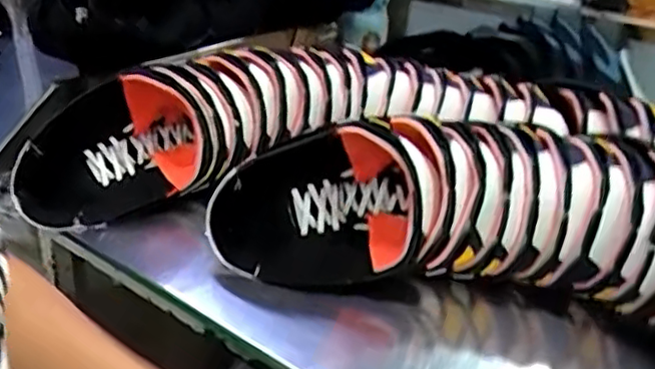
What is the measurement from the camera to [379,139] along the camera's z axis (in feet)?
2.018

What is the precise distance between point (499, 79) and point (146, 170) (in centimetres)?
44.0

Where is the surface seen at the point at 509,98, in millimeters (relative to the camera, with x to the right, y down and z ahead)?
(221, -104, 787)

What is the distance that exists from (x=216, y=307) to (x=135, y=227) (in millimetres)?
155

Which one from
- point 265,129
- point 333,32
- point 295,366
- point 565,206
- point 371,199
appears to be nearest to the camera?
point 295,366

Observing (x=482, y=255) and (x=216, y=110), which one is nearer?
(x=482, y=255)

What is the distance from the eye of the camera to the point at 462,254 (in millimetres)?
600

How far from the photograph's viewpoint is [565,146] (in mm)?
640

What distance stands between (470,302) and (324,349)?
17.7cm

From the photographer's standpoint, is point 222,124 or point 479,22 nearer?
point 222,124

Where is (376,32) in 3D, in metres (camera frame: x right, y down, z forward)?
(0.086, -0.267, 1.141)

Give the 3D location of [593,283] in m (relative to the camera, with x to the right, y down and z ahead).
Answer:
(0.245, 0.091, 0.597)

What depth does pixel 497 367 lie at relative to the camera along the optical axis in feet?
1.812

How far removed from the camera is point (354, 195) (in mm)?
685

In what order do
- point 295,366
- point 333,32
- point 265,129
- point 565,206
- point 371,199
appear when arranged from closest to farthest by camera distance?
point 295,366
point 565,206
point 371,199
point 265,129
point 333,32

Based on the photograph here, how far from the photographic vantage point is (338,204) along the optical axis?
674 mm

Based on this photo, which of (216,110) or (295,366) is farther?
(216,110)

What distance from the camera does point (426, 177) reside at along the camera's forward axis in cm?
61.6

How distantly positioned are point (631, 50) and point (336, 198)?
68.0cm

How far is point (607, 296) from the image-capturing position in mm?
599

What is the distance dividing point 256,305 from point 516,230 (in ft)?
0.863

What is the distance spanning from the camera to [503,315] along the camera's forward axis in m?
0.628

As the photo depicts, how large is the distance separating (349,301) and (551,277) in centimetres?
19.3
